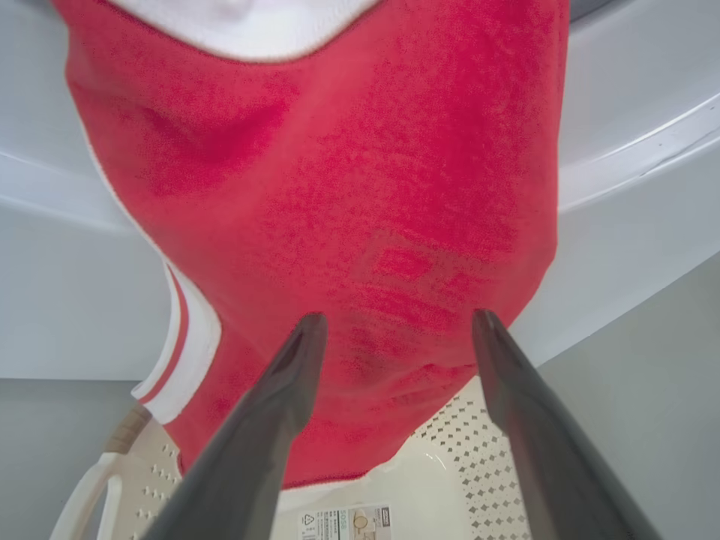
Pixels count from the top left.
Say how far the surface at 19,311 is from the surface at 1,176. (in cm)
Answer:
10.9
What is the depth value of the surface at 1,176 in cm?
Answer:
15.8
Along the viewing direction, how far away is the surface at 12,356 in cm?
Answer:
28.8
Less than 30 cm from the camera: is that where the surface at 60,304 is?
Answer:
Yes
